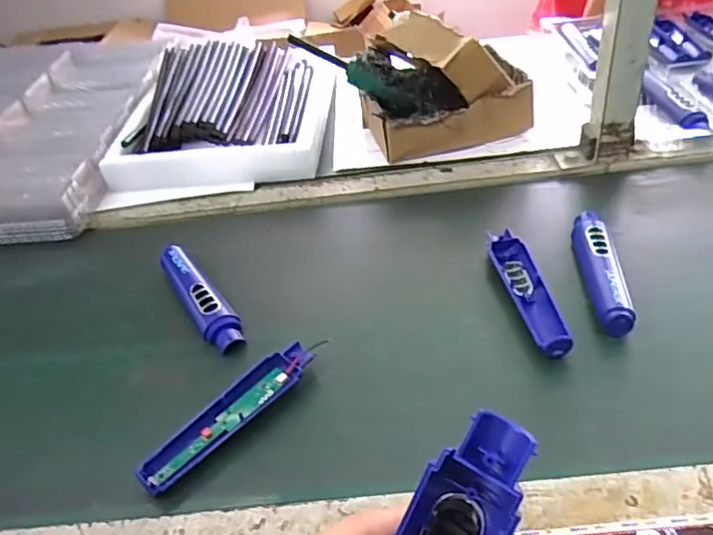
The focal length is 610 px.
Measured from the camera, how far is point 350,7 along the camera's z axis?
7.592ft

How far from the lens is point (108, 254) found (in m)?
0.896

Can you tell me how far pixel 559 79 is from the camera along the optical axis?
0.952 meters

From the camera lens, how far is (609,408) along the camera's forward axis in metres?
0.492

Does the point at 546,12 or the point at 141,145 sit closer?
the point at 141,145

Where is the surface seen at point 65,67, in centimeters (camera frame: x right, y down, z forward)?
(-55.6, -38.2, 115.7)

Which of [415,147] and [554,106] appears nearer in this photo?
[415,147]

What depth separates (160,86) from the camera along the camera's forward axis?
95.8 cm

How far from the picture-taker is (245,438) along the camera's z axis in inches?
20.11

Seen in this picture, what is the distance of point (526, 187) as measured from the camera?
30.00 inches

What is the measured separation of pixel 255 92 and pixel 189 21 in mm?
1538

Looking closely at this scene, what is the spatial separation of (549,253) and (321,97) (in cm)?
44.0

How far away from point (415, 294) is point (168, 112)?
456 millimetres

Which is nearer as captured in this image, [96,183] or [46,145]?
[96,183]

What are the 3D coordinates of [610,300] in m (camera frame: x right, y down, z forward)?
(0.232, 0.030, 0.553)

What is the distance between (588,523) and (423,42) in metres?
0.610

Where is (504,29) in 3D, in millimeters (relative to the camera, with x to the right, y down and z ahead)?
(586, -944, 2402)

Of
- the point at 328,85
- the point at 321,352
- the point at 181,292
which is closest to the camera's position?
the point at 321,352

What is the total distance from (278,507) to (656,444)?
0.951 feet

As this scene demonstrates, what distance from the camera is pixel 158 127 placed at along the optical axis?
2.864 ft

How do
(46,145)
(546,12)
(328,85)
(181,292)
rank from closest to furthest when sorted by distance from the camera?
(181,292)
(46,145)
(328,85)
(546,12)

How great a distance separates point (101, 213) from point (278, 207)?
0.780 feet

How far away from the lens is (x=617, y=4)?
0.642 meters
